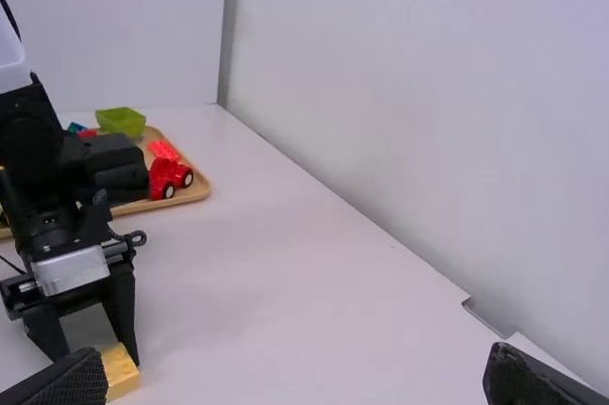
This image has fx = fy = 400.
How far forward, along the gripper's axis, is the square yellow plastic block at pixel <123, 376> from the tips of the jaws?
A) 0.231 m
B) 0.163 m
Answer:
B
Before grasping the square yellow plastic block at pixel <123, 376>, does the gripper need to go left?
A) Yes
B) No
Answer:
A
